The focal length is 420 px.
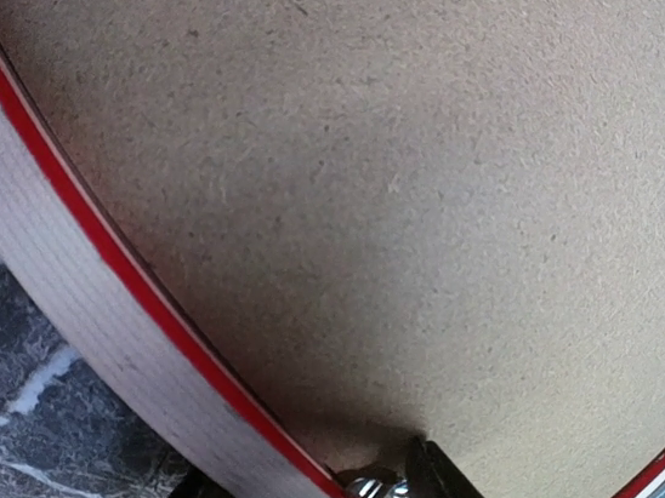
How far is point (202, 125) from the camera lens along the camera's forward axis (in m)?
0.063

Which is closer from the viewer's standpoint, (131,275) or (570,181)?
(131,275)

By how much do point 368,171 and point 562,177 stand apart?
4.4 cm

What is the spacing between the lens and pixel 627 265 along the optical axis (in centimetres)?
9.3

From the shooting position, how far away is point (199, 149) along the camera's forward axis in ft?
0.209

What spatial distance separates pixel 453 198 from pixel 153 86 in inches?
2.21

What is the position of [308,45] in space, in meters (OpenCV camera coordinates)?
(-0.004, -0.033, 0.062)

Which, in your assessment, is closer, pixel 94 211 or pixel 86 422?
pixel 94 211

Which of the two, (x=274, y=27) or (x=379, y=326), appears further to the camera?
(x=379, y=326)

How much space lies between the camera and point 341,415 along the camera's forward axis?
3.40 inches

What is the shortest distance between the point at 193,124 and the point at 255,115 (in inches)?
0.40

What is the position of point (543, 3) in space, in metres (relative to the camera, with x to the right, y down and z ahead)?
(0.043, -0.049, 0.067)

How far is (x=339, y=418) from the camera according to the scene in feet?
0.284

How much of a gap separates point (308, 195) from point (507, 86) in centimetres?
4.3

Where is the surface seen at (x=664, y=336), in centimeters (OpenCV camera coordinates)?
(11.3, 3.0, 10.8)

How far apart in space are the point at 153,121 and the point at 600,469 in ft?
0.603

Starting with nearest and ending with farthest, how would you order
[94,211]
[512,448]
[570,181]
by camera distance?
[94,211], [570,181], [512,448]

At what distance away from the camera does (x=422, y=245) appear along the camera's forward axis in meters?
0.077

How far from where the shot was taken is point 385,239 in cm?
7.5

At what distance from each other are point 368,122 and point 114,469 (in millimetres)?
105

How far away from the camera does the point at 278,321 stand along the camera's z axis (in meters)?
0.076

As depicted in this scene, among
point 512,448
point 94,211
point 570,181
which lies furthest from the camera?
point 512,448

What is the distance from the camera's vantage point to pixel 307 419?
3.35 inches
